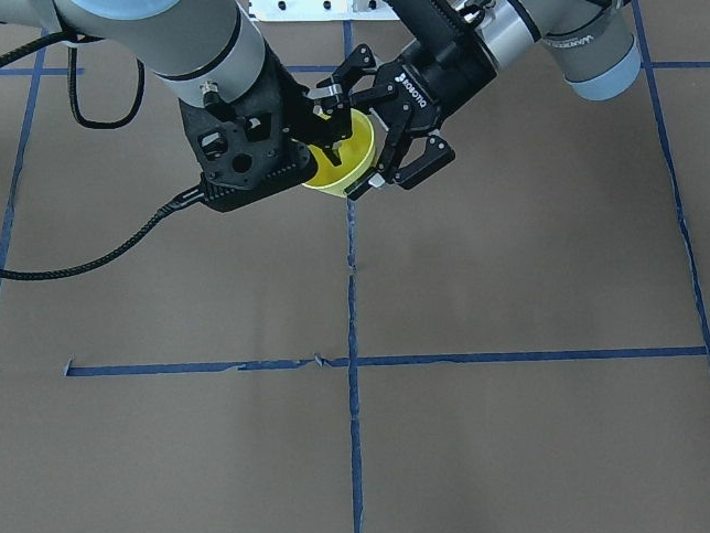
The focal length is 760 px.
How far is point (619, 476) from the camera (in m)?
0.798
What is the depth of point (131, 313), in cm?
84.8
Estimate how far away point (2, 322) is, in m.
0.834
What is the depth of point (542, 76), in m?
1.007
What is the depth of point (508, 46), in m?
0.673
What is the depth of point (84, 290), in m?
0.853
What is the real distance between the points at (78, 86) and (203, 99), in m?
0.525
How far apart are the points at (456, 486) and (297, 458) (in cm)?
16.8
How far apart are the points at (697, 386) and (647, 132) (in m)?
0.333
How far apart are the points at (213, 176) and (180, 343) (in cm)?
35.5
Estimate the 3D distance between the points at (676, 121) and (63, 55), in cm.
79.7
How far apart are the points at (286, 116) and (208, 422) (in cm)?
37.1
